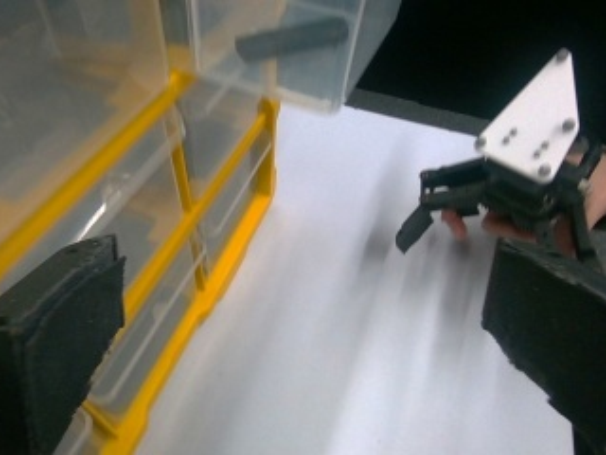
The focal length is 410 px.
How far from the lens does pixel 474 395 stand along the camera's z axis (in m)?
0.33

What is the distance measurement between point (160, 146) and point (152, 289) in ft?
0.28

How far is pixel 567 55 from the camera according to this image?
0.919 ft

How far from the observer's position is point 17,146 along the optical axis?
0.418 ft

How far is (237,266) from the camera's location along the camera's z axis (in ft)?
1.23

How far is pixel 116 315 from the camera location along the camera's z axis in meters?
0.09

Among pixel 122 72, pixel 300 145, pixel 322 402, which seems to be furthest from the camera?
pixel 300 145

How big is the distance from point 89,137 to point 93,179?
0.055ft

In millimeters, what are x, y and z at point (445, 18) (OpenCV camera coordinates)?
(438, -648, 1308)

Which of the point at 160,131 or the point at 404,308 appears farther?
the point at 404,308

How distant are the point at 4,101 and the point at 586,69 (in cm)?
158.3

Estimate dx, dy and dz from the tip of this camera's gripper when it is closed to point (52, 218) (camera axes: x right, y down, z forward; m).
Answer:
(-0.093, -0.011, 0.030)

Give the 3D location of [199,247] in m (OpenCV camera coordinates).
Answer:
(-0.070, 0.013, 0.273)

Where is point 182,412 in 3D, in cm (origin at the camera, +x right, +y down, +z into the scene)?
(-8.9, 13.6, 29.6)

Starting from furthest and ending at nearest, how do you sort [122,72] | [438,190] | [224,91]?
1. [438,190]
2. [224,91]
3. [122,72]

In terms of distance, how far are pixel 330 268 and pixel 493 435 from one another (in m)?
0.18

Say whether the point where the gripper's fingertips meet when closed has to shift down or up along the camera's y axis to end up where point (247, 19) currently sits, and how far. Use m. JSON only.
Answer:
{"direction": "up", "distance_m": 0.097}

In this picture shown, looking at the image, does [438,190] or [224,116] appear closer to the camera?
[224,116]

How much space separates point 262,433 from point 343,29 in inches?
10.47

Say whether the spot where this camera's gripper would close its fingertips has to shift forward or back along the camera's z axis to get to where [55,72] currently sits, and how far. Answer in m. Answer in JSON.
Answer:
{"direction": "forward", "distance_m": 0.020}

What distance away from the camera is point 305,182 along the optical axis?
0.46 m

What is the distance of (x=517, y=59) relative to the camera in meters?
1.34

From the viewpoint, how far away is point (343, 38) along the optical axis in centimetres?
16.6

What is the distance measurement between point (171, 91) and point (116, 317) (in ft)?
0.45

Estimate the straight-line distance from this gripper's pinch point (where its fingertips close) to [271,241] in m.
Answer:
0.29

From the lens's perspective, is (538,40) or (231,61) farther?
(538,40)

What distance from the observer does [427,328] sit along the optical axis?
362 mm
